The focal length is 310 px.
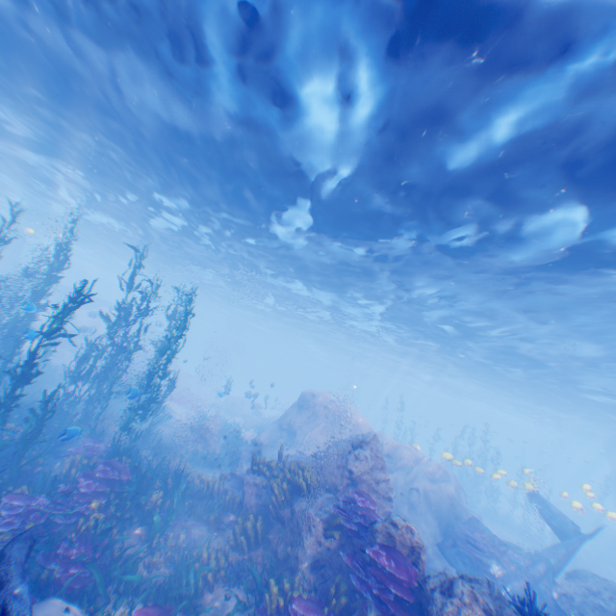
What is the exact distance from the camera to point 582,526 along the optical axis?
3450 centimetres

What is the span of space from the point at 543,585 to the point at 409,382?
48.1 m

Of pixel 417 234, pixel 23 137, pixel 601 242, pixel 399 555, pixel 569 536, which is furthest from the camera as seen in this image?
pixel 23 137

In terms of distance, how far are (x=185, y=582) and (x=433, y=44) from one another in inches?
515

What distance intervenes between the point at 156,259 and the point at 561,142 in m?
36.0

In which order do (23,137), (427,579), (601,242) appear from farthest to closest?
(23,137) → (601,242) → (427,579)

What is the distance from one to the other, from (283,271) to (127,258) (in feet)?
92.4

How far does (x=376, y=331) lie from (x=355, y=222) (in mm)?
18646

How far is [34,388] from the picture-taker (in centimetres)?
1545

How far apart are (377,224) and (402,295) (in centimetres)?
763

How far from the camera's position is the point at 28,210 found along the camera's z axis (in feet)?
112

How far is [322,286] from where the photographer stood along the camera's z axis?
23172mm

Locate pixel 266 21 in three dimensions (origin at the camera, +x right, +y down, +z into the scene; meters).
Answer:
(-0.95, -6.49, 6.98)

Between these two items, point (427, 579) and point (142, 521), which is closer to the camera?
point (427, 579)

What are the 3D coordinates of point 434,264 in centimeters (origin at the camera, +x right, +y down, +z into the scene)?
(592, -205, 1441)

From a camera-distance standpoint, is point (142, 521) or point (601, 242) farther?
point (601, 242)

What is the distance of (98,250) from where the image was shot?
42.8 meters

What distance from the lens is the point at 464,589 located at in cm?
530

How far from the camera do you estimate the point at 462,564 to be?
1273 centimetres

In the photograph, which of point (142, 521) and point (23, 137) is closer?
point (142, 521)

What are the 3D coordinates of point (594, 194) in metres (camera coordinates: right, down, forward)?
(7.60, -3.00, 8.17)

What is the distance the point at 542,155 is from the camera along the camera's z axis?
7656mm

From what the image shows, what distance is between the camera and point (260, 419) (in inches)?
1194
